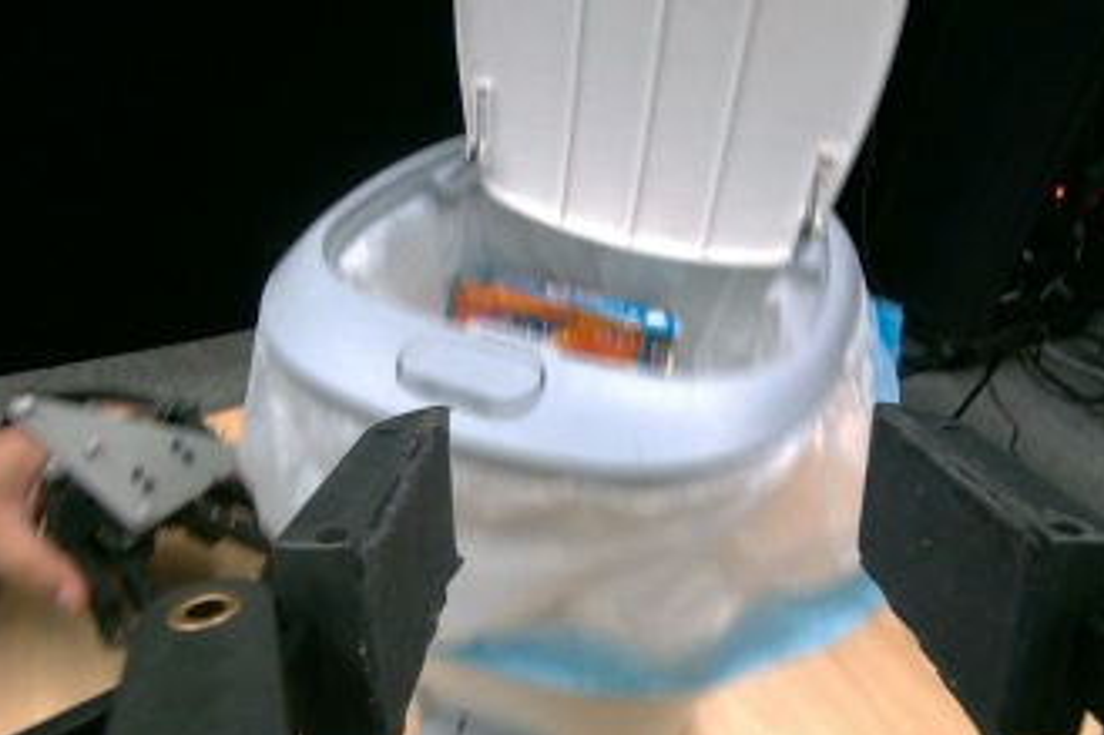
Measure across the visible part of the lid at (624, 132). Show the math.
Actual size: about 16.2 cm
Edges: (468, 132), (864, 132)
Size in pixels = 864 - 468 = 396 px
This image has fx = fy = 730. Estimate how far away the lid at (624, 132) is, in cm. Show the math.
Distance = focal length * actual size / size in pixels = 730 * 16.2 / 396 = 29.9 cm
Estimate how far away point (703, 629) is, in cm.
21.9
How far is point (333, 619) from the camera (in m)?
0.068
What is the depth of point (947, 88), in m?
1.507
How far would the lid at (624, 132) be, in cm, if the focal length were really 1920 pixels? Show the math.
Distance = focal length * actual size / size in pixels = 1920 * 16.2 / 396 = 78.5 cm
